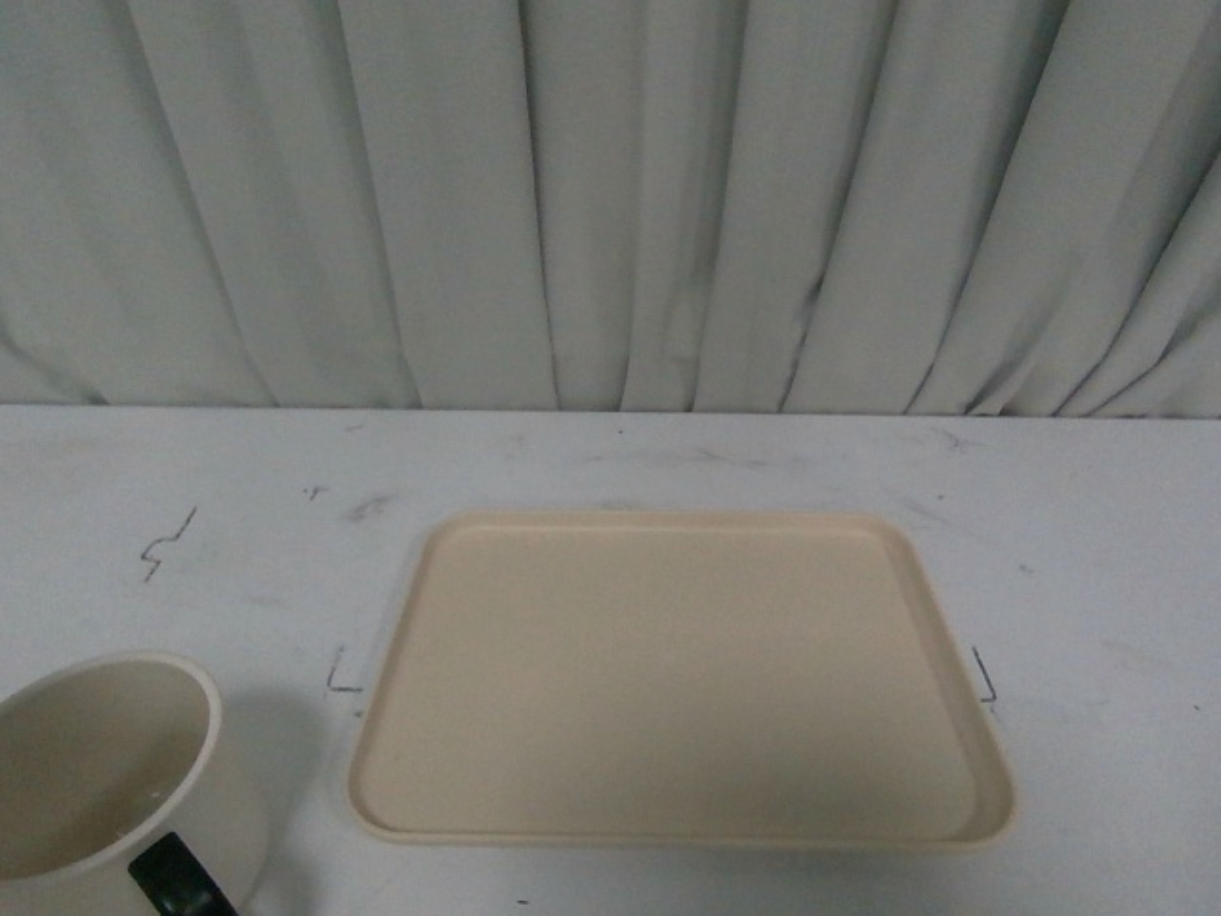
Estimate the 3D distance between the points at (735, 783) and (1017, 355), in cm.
37.8
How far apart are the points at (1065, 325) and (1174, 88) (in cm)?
15.4
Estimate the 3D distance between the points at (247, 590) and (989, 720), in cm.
41.7
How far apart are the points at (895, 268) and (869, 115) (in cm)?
10.3
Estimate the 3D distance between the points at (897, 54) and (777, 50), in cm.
6.8
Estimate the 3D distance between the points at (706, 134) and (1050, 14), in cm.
20.2
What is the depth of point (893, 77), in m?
0.425
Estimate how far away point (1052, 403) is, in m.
0.593
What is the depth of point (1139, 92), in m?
0.420
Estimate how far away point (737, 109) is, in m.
0.452
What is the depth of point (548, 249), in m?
0.511
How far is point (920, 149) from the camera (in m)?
0.452
